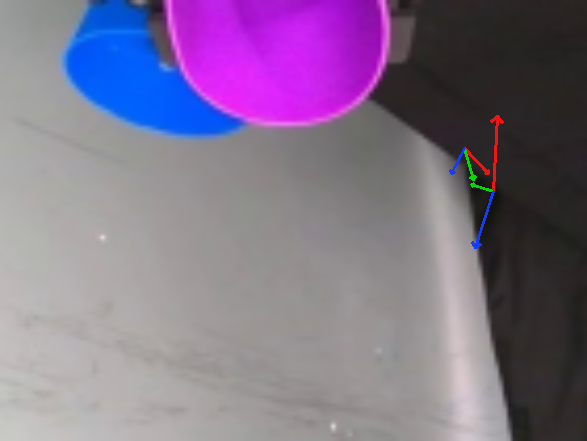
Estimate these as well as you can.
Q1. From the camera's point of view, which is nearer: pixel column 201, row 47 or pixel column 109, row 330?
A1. Pixel column 201, row 47

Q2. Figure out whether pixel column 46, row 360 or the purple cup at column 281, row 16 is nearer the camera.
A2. The purple cup at column 281, row 16

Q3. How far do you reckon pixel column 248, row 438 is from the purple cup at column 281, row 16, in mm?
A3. 548mm

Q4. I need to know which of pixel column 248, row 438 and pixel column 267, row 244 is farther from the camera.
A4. Pixel column 267, row 244

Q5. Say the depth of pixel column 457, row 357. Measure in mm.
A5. 947mm

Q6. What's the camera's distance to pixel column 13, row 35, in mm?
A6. 631mm

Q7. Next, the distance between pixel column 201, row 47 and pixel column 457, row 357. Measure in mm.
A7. 873mm

